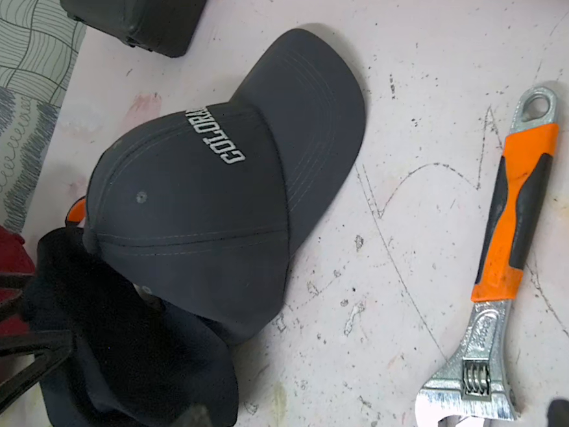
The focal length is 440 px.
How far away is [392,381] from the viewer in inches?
10.73

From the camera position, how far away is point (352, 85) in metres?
0.318

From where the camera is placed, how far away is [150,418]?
11.99 inches

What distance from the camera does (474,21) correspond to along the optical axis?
0.269 m

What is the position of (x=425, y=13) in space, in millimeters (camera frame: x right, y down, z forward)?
(103, -137, 298)

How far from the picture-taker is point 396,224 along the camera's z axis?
0.942ft

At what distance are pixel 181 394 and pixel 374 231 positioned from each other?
16.5 centimetres

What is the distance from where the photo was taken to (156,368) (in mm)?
326

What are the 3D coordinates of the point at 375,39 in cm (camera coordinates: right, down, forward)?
(7.2, -12.7, 32.6)

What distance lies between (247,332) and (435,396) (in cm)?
14.9

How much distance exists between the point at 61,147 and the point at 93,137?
0.307 feet

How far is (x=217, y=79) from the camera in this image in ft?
1.515

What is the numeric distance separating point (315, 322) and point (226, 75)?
0.254 m

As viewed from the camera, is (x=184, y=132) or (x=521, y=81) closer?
(x=521, y=81)

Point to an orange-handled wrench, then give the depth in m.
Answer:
[502, 239], 0.223 m

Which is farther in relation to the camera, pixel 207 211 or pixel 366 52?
pixel 366 52

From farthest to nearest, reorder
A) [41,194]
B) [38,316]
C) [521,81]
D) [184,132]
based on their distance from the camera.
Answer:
1. [41,194]
2. [38,316]
3. [184,132]
4. [521,81]

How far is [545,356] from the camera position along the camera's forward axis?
0.212 metres
